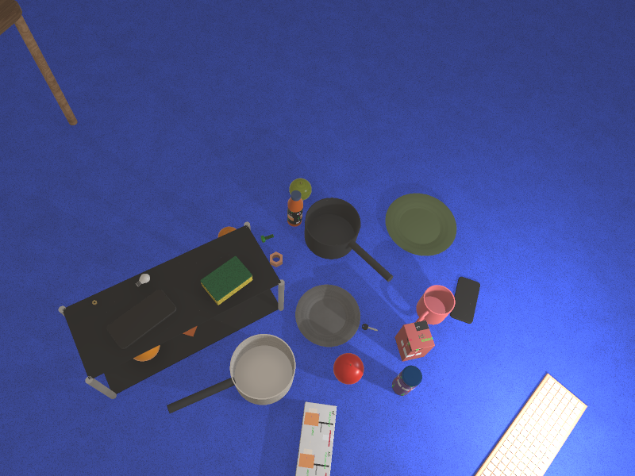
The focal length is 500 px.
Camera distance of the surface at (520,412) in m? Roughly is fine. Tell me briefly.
Depth: 1.4m.
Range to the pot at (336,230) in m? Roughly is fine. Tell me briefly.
I'd estimate 1.6m.
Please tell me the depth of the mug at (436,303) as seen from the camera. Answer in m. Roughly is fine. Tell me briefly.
1.5m.
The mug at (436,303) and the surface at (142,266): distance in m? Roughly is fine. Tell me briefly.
~0.9m
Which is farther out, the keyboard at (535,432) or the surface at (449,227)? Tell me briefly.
the surface at (449,227)
